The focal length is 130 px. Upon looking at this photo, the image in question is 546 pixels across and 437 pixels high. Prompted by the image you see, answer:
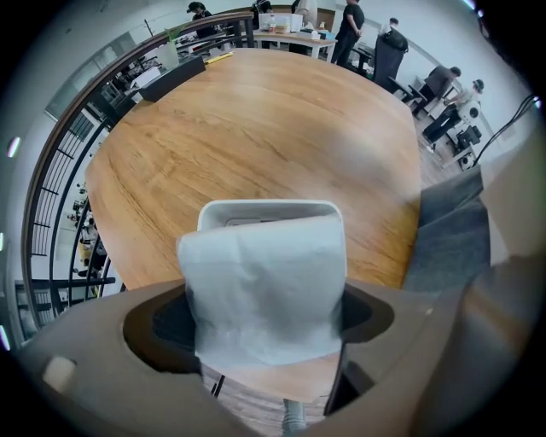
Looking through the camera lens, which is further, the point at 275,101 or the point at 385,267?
the point at 275,101

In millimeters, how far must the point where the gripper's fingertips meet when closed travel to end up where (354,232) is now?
136

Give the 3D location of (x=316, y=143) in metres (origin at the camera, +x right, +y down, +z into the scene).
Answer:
(0.082, -0.130, 0.206)

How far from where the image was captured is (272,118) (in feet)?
0.725

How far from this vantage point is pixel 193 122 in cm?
22.2

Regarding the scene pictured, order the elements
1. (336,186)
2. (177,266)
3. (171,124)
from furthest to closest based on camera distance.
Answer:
(171,124), (336,186), (177,266)

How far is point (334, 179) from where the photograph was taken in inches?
7.49

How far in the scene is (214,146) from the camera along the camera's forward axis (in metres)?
0.203

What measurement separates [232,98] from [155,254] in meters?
0.366

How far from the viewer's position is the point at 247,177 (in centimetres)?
18.9

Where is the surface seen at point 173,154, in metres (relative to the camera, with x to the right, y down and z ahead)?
(-0.187, -0.121, 0.201)

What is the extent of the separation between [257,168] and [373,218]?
204mm

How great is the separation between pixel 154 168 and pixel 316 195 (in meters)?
0.303

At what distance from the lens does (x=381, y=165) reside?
0.661 feet

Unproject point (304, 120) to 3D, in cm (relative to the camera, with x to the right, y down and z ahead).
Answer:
(6.8, -19.2, 22.1)

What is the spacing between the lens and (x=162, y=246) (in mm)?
163

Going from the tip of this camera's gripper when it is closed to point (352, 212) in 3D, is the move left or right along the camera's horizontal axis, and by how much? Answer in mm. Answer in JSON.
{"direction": "right", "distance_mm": 119}

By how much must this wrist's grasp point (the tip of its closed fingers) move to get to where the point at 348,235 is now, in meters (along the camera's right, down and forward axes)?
(0.106, -0.024, 0.060)

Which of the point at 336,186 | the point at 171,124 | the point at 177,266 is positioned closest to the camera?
the point at 177,266

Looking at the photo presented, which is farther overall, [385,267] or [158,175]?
[158,175]

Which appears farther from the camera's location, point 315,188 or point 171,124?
point 171,124

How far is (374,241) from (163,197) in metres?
0.351

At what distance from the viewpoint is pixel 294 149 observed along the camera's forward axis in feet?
0.663

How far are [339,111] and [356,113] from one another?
0.163 feet

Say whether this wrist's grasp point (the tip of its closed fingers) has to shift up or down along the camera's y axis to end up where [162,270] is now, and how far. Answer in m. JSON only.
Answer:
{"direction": "down", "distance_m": 0.029}

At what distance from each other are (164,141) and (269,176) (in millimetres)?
255

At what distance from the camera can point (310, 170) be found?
193 mm
